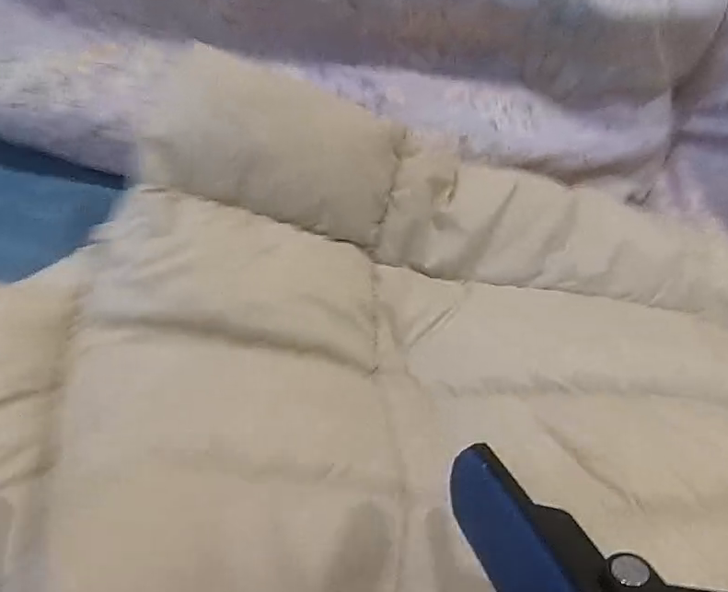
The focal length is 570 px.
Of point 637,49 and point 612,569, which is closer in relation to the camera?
point 612,569

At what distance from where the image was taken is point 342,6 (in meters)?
0.219

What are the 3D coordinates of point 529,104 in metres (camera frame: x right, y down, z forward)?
(0.084, -0.091, 0.258)

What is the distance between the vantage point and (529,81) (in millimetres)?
258

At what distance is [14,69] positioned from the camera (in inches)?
7.63

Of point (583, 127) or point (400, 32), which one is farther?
point (583, 127)

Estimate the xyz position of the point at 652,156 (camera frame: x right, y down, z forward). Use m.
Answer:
(0.170, -0.077, 0.290)

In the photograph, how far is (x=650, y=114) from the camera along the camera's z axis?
0.283m

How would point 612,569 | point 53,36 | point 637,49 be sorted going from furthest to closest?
point 637,49
point 53,36
point 612,569

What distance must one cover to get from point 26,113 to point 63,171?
0.037 m

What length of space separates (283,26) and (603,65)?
162 mm

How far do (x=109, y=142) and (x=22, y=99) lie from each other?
44 millimetres

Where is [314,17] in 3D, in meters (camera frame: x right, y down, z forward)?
(-0.016, -0.118, 0.221)

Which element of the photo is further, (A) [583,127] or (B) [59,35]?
(A) [583,127]

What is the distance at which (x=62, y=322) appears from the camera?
149mm

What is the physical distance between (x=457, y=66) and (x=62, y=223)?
0.190 m

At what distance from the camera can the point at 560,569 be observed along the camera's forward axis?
7.7 centimetres

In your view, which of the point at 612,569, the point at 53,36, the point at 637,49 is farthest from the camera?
the point at 637,49

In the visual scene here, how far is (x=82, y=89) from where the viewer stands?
206 millimetres

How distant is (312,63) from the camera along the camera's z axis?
0.235 metres

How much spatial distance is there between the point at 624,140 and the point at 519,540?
0.829 ft

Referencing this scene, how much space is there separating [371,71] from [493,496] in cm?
19.6

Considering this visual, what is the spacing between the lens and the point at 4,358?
13.4cm
